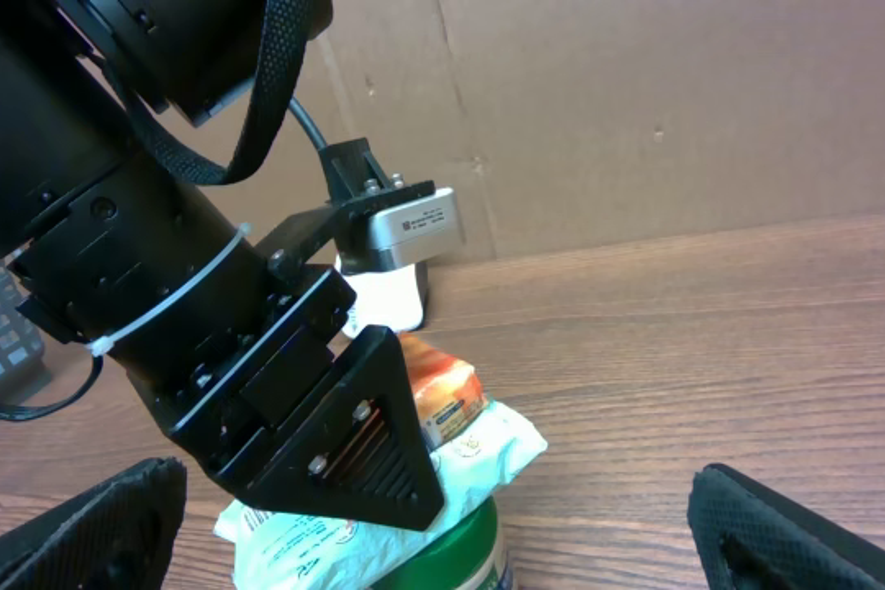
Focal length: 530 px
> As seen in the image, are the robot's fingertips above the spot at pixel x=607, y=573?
Yes.
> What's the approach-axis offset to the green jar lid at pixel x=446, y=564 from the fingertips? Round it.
7 centimeters.
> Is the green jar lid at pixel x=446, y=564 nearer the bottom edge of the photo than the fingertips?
Yes.
